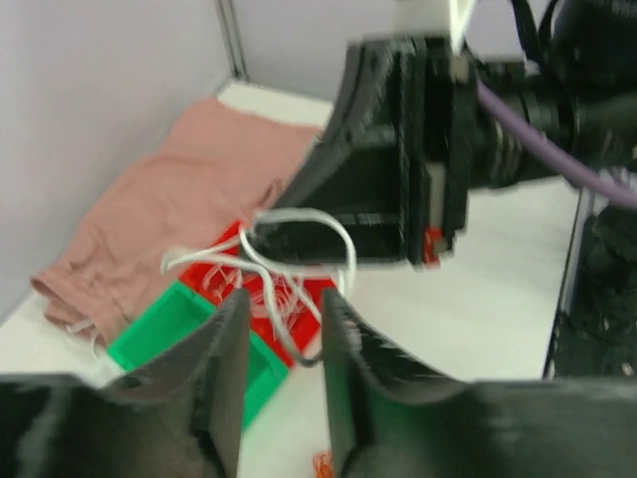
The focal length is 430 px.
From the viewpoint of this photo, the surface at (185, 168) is 29.7 inches away.
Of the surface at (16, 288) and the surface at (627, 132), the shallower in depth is the surface at (627, 132).
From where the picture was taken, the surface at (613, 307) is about 22.2 inches away.
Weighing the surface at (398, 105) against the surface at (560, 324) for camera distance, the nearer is the surface at (398, 105).
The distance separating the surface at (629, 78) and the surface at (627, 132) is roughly 1.2 inches.
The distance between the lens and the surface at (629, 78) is 7.5 inches.
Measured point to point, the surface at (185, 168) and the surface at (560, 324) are 24.5 inches apart.
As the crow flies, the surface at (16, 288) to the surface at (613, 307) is 33.2 inches.
